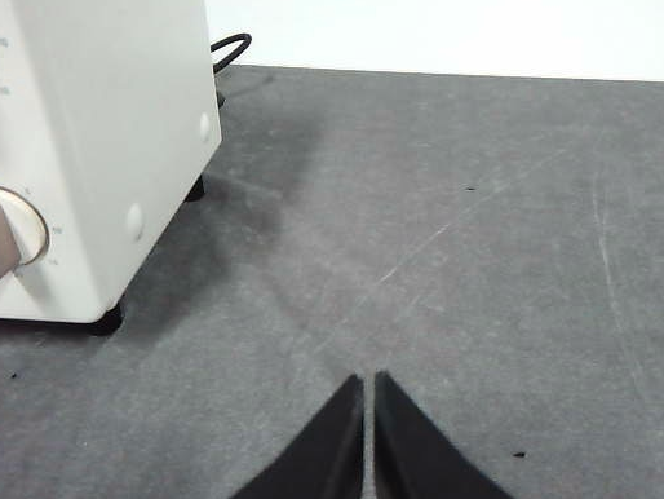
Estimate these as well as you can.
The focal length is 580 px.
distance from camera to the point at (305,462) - 0.085 meters
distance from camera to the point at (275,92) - 0.615 meters
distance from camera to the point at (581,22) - 0.616 meters
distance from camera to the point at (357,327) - 0.309 meters
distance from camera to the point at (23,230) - 0.244 meters
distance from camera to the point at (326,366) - 0.286 meters
